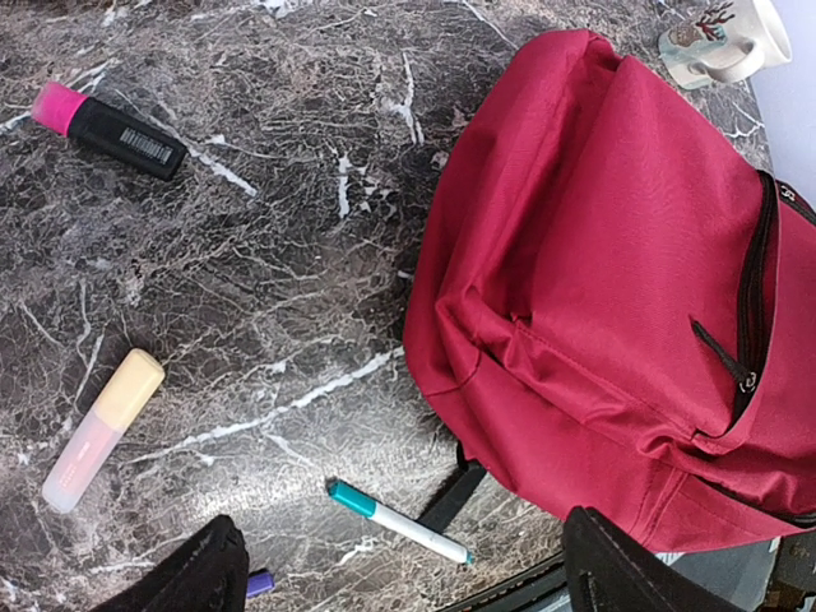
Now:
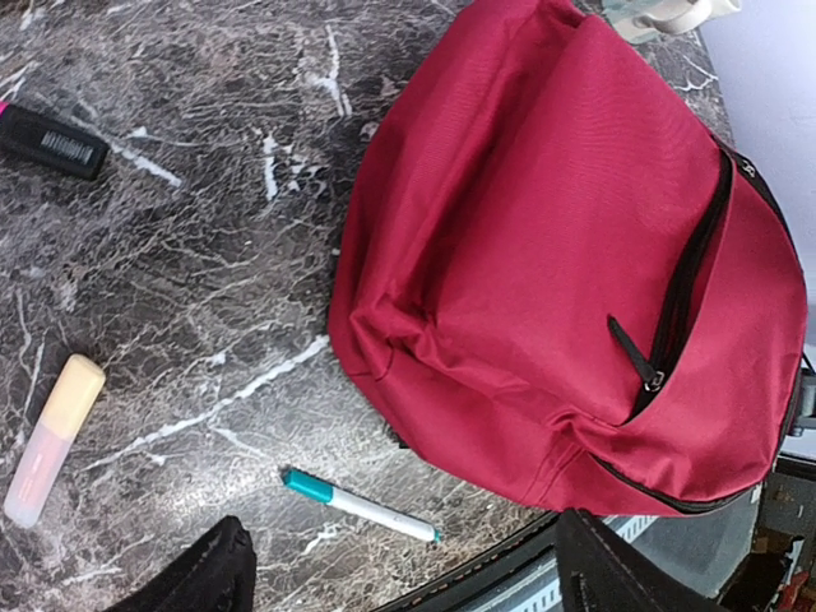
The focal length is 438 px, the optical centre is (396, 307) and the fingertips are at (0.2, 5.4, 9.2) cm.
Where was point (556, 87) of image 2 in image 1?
[609, 115]
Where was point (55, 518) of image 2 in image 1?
[93, 506]
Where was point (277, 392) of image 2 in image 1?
[332, 404]
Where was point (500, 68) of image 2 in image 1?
[562, 96]
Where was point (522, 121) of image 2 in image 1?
[583, 145]
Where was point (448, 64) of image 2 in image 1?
[522, 85]
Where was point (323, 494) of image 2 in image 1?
[365, 507]
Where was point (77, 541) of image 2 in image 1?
[112, 531]
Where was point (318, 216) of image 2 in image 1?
[386, 237]
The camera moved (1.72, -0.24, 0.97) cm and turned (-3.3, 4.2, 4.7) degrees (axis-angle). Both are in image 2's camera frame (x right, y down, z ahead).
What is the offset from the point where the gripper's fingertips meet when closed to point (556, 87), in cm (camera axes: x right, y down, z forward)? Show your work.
Match in image 1: (609, 115)
Lens distortion: too large to triangulate
Estimated depth ≈ 22.0 cm
Right of the camera ≈ 9.2 cm
Down from the camera ≈ -12.7 cm
Offset = (right, down, depth) − fingertips = (9.2, -12.7, 22.0) − (0.2, 5.4, 9.2) = (9.0, -18.1, 12.8) cm
Between the fingers? no
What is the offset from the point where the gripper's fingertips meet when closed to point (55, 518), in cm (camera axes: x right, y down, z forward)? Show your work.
Match in image 1: (93, 506)
Lens distortion: too large to triangulate
Estimated depth ≈ 18.8 cm
Right of the camera ≈ -20.8 cm
Down from the camera ≈ 12.8 cm
Offset = (right, down, depth) − fingertips = (-20.8, 12.8, 18.8) − (0.2, 5.4, 9.2) = (-21.0, 7.4, 9.6) cm
Between the fingers? no
